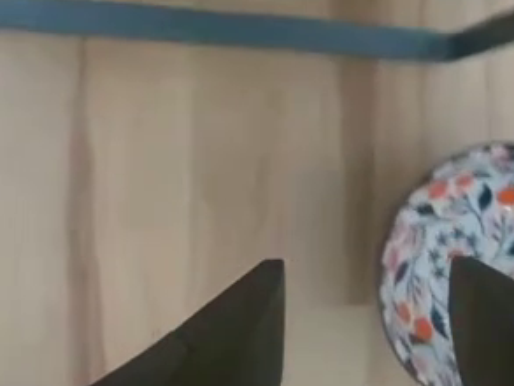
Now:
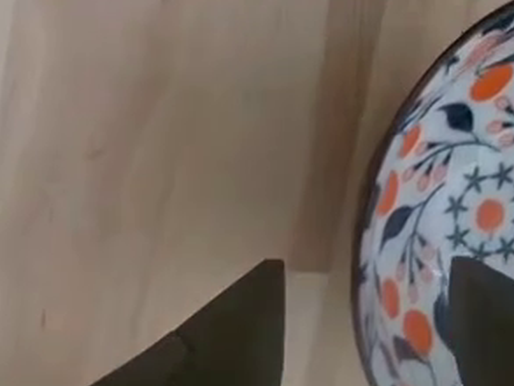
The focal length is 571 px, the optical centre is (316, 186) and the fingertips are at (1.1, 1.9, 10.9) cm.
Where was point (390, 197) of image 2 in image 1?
[394, 260]
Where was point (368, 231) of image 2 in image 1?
[383, 286]
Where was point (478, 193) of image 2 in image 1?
[445, 246]
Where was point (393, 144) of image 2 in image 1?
[391, 234]
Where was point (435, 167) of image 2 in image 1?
[418, 238]
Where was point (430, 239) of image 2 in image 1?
[422, 277]
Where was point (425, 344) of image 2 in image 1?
[428, 334]
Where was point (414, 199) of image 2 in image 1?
[409, 257]
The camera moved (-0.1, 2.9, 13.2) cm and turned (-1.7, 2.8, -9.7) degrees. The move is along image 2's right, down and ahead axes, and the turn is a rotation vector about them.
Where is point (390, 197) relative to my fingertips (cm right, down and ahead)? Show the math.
In image 1: (394, 260)
Lens distortion: small
Without the rotation = (394, 260) rotated by (1.7, -2.8, 9.7) degrees = (354, 252)
Disparity in y = 252 − 197 = 55 px
Pixels from centre = 252 − 186 = 66 px
Depth = (focal length × move down − pixels from centre × move ahead) / disparity = (571 × 2.9 − 66 × 13.2) / 55 = (1655.9 − 871.2) / 55 = 784.7 / 55 = 14.3 cm
Right of the camera = (x − centre x) × depth / focal length = (390 − 316) × 14.3 / 571 = 1.9 cm
Down from the camera = (y − centre y) × depth / focal length = (197 − 186) × 14.3 / 571 = 0.3 cm
Offset = (right, down, depth) − fingertips = (1.9, 0.3, 14.3) − (1.1, 1.9, 10.9) = (0.8, -1.6, 3.4) cm
If I closed now, would that point be between the fingertips? no
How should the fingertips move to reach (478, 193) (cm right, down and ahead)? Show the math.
In image 1: (445, 246)
Lens distortion: small
Without the rotation = (445, 246) rotated by (1.7, -2.8, 9.7) degrees = (405, 247)
Disparity in x = 405 − 478 = -73 px
Pixels from centre = 405 − 316 = 89 px
Depth = (focal length × move right − pixels from centre × move ahead) / disparity = (571 × (-0.1) − 89 × 13.2) / (-73) = (-57.1 − 1174.8) / (-73) = -1231.9 / (-73) = 16.9 cm
Right of the camera = (x − centre x) × depth / focal length = (478 − 316) × 16.9 / 571 = 4.8 cm
Down from the camera = (y − centre y) × depth / focal length = (193 − 186) × 16.9 / 571 = 0.2 cm
Offset = (right, down, depth) − fingertips = (4.8, 0.2, 16.9) − (1.1, 1.9, 10.9) = (3.7, -1.7, 6.0) cm
If I closed now, would that point be between the fingertips? no
